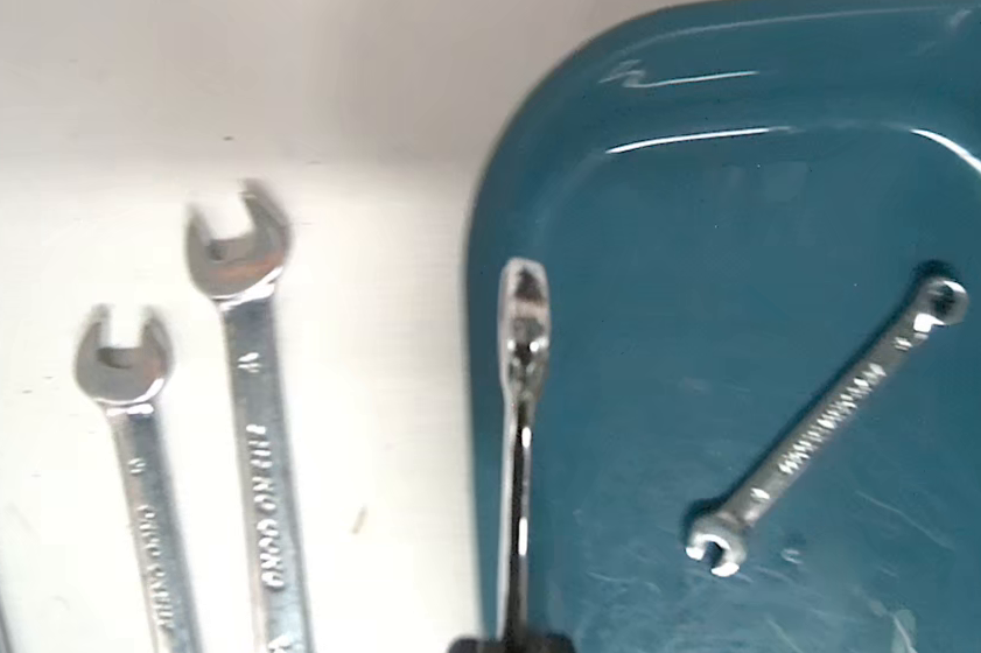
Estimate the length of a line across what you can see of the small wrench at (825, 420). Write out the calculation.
Physical span ≈ 9.8 cm
Edges: (700, 561), (952, 279)
Span in the image = sqrt((952 - 700)^2 + (561 - 279)^2) = 378 px
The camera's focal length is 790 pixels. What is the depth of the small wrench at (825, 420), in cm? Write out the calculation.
Depth = focal length * physical span / span in the image = 790 * 9.8 / 378 = 20.5 cm
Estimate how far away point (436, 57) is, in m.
0.213
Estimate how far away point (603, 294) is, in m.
0.209
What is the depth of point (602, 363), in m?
0.209
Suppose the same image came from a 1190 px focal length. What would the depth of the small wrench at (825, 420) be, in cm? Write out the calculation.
Depth = focal length * physical span / span in the image = 1190 * 9.8 / 378 = 30.9 cm
